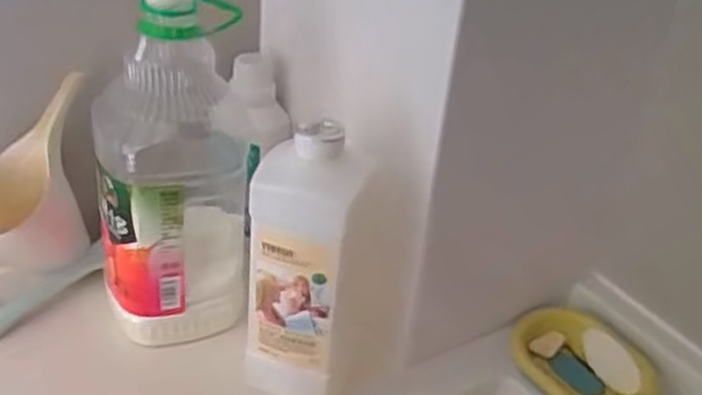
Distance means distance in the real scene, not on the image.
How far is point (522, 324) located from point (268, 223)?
0.294 metres

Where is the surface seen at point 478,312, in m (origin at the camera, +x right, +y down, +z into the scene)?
(0.116, 0.105, 0.741)

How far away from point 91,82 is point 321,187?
0.240 metres

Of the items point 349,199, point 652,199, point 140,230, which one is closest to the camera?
point 349,199

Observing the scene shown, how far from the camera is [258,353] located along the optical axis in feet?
2.117

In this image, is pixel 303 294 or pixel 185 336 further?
pixel 185 336

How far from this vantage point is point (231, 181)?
2.121ft

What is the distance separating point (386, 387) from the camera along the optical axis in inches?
27.39

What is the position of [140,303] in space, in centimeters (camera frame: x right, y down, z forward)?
(-17.7, 8.9, 67.6)

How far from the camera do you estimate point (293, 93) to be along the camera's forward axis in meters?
0.753

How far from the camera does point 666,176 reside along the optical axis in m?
0.686

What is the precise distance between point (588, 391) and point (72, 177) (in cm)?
51.5

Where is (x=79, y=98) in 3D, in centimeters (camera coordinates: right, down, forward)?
(-22.8, -8.3, 68.3)

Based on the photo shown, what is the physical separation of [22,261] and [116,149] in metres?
0.221

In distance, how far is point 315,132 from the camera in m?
0.568

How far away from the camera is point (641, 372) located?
2.356 feet

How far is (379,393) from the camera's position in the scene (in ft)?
2.264

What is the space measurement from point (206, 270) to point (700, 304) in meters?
0.446

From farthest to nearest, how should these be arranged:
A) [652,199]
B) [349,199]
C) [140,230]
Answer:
[652,199]
[140,230]
[349,199]

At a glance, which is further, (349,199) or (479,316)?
(479,316)

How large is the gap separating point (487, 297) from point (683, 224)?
181 millimetres

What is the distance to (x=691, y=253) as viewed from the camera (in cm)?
72.1

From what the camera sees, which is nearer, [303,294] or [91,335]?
[303,294]
